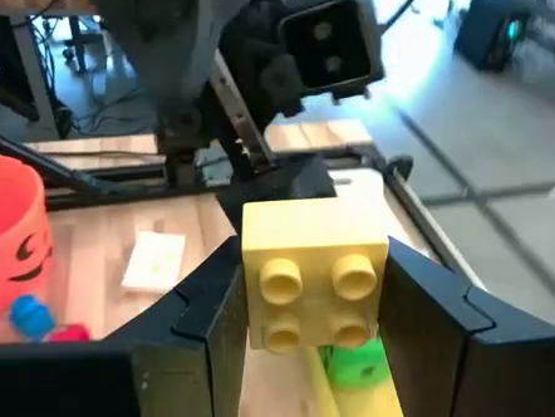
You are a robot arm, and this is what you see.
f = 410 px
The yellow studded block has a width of 31 mm.
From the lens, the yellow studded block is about 86 mm away.
